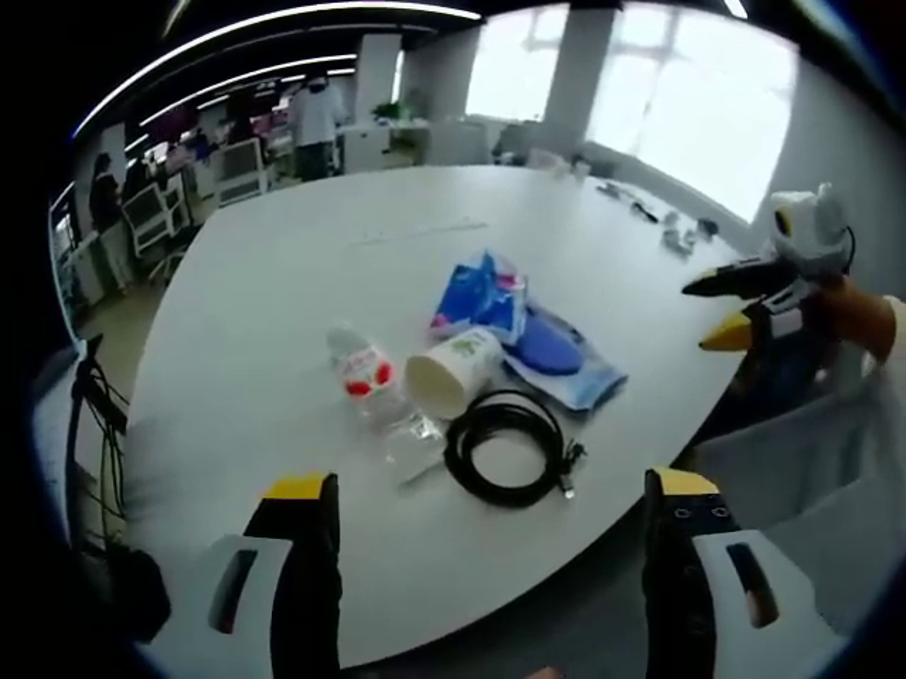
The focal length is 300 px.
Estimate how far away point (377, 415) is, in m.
0.244
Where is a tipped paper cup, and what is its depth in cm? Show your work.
Position in the image: (453, 372)
Edges: (440, 342), (469, 404)
Size in the image = sqrt((469 - 440)^2 + (404 - 342)^2) = 68 px
Real size: about 6.1 cm
Depth = focal length * real size / size in the image = 300 * 6.1 / 68 = 26.9 cm
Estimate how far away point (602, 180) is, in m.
1.395
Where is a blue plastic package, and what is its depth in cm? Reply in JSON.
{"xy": [559, 354], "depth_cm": 36.3}
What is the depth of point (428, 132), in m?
1.623
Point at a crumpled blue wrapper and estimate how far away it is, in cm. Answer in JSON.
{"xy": [479, 296], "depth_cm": 37.2}
